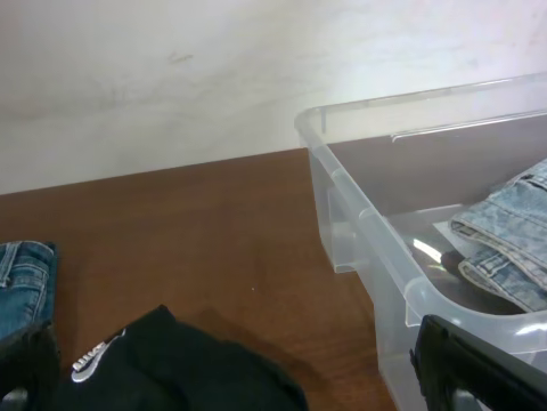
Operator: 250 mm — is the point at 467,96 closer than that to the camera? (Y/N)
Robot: N.
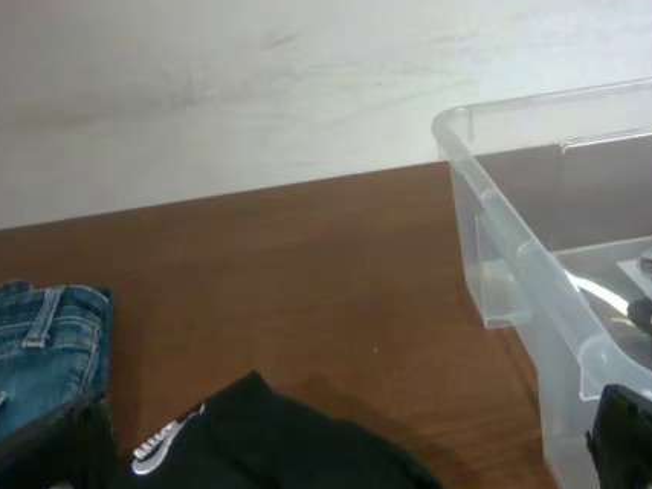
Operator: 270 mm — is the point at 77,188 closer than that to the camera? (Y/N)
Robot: N.
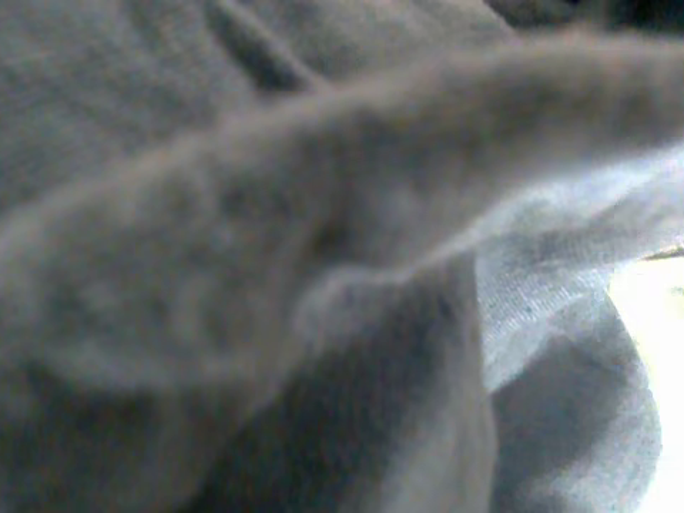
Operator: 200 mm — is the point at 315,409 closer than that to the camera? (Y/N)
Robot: Y.
